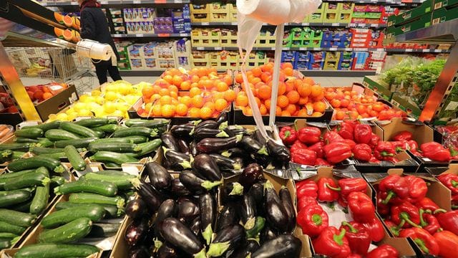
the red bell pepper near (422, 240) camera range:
29.1 inches.
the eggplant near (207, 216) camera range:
29.4 inches.
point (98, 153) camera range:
38.6 inches.
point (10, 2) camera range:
38.6 inches.
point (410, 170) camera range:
37.9 inches.
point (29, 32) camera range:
42.3 inches.
